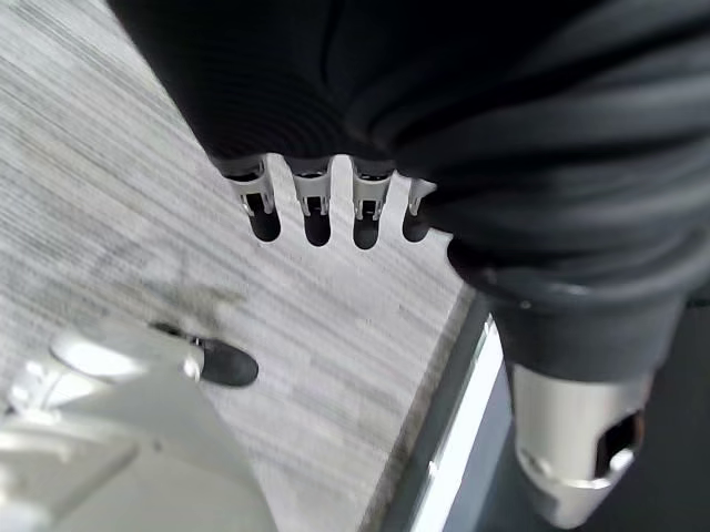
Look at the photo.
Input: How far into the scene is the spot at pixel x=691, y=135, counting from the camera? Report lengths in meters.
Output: The camera is 0.038 meters from the spot at pixel x=691, y=135.
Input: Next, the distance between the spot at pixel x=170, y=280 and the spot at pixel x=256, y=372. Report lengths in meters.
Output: Close to 0.201 meters.
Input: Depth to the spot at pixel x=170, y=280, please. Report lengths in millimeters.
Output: Depth: 546 millimeters.
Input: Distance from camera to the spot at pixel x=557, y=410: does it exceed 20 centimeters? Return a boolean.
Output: False
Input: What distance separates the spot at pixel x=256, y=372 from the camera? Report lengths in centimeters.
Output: I'd say 58.3 centimeters.
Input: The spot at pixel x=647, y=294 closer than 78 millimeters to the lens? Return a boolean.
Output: True
